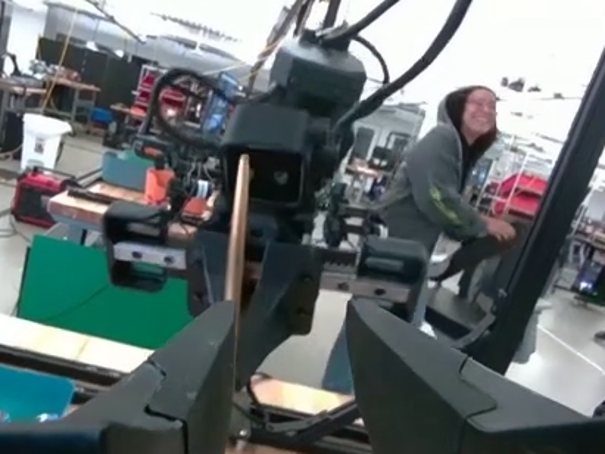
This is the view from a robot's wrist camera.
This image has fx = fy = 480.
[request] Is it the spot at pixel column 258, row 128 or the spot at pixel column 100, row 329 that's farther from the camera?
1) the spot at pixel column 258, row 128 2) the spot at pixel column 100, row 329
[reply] 2)
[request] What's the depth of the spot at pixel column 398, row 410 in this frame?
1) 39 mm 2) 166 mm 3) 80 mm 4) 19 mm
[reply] 3)
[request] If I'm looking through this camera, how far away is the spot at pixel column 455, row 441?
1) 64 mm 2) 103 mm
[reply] 1)
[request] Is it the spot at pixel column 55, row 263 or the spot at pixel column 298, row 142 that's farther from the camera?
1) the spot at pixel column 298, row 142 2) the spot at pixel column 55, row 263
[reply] 2)
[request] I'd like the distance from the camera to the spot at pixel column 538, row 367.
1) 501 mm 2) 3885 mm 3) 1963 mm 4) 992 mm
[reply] 2)
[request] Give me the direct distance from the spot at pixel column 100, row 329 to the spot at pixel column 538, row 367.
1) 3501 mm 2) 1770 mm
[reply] 1)
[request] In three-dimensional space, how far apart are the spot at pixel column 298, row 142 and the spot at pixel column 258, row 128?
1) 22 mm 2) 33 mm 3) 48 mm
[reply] 1)
